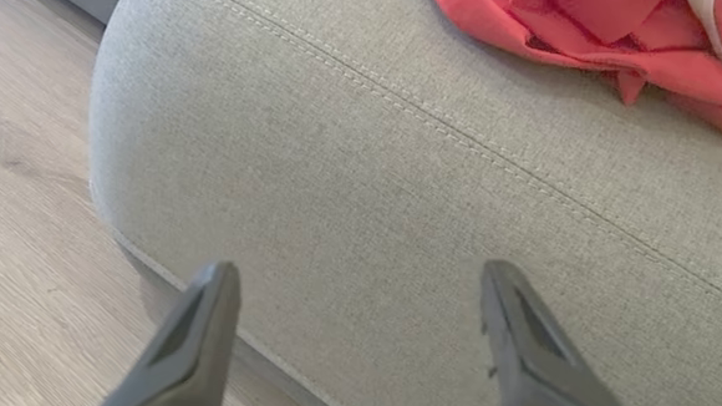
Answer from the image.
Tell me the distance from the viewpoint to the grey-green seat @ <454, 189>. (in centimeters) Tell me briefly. The estimated depth of the grey-green seat @ <454, 189> from the camera is 30.9 centimeters.
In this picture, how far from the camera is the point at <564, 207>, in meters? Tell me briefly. The point at <564, 207> lies at roughly 0.296 meters from the camera.
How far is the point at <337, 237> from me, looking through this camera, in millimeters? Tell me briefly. The depth of the point at <337, 237> is 348 millimeters.
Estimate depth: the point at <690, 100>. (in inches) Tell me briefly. From where the picture was taken, the point at <690, 100> is about 12.7 inches away.
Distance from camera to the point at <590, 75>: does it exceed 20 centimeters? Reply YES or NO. YES.
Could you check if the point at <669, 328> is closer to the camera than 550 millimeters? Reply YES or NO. YES.
